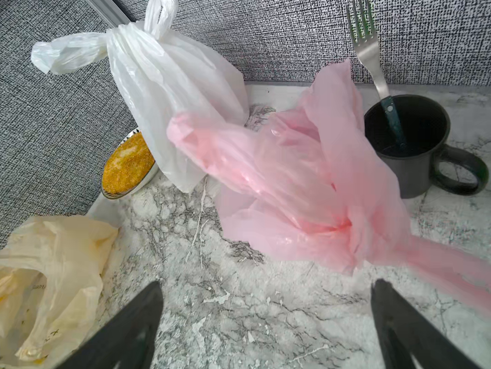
### Is the left half of the image free of the mug?
yes

### With respect to the mug, does a leftward slide of the gripper in the camera image move it away from it or toward it?
away from it

